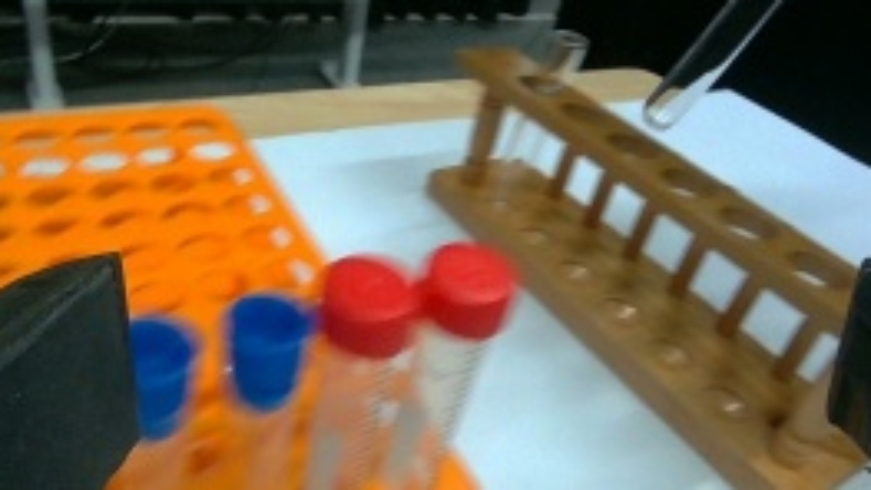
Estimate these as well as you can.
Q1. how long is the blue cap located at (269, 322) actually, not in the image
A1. 2.1 centimeters

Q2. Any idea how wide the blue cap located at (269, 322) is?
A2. 1.3 centimeters

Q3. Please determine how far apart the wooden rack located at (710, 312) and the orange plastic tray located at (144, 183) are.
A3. 25.9 centimeters

